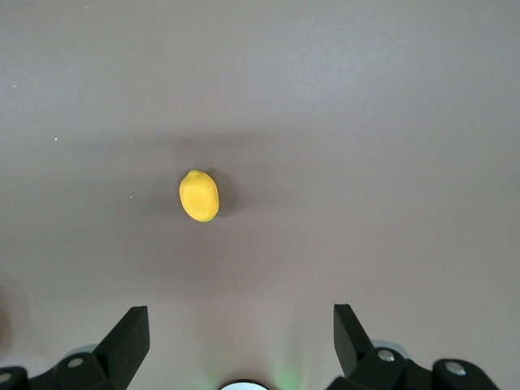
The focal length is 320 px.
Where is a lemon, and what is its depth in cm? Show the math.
Location: (199, 196)
Edge pixels: (192, 169), (206, 222)
Size in pixels = √((206 − 192)² + (222 − 169)²) = 55 px
Physical size ≈ 9.1 cm
Distance from the camera = focal length × physical size / size in pixels = 320 × 9.1 / 55 = 52.9 cm
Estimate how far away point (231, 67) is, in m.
0.504
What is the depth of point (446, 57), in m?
0.488
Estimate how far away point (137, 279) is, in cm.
63.0
